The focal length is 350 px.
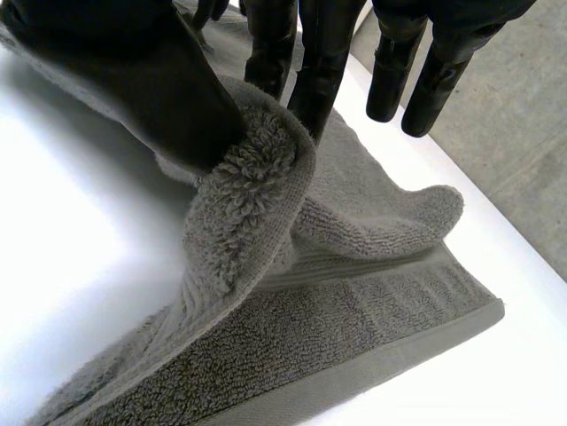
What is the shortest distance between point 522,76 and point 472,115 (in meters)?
0.101

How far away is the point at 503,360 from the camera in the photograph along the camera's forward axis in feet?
1.205

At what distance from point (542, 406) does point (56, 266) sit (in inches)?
17.93

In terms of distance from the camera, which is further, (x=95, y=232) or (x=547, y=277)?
(x=547, y=277)

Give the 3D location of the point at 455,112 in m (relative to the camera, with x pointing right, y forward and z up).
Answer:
(0.366, 0.723, 0.204)

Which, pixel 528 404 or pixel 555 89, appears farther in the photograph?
pixel 555 89

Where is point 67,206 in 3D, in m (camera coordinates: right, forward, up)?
(-0.146, 0.238, 0.003)

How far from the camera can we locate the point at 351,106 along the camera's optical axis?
64.0cm

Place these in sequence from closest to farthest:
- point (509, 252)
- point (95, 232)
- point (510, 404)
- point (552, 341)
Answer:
point (95, 232)
point (510, 404)
point (552, 341)
point (509, 252)

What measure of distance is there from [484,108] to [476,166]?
0.113 metres

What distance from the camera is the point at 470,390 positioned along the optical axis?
32.3 centimetres

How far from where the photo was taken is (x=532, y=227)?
60.1 cm

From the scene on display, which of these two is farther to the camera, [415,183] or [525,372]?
[415,183]

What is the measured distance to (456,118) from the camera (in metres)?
0.722

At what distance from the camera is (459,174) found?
2.222 ft

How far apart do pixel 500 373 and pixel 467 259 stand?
15.0 centimetres

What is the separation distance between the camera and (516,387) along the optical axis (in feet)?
1.151

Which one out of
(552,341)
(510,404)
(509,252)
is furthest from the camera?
(509,252)

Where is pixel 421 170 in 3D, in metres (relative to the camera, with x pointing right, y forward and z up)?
(0.241, 0.595, 0.067)

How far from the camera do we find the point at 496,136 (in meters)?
0.657

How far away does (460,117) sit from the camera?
71.6cm

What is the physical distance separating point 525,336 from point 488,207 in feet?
0.924

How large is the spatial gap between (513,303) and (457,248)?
0.306 ft
